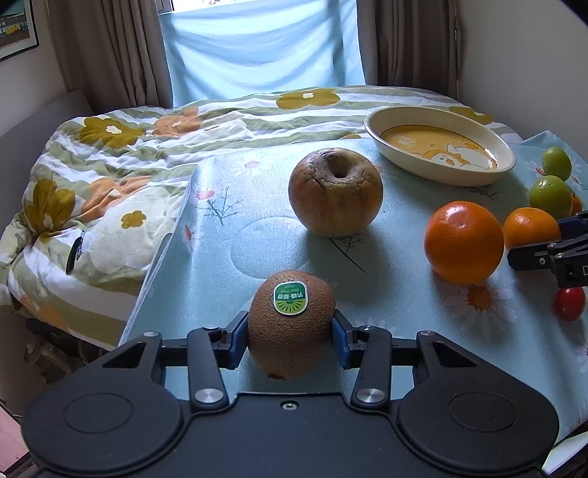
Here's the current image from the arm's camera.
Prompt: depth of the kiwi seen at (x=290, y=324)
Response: The estimated depth of the kiwi seen at (x=290, y=324) from the camera is 5.0 inches.

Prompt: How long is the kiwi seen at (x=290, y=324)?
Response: At its longest, the kiwi seen at (x=290, y=324) measures roughly 2.3 inches.

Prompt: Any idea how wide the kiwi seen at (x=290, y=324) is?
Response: The true width of the kiwi seen at (x=290, y=324) is 1.6 inches.

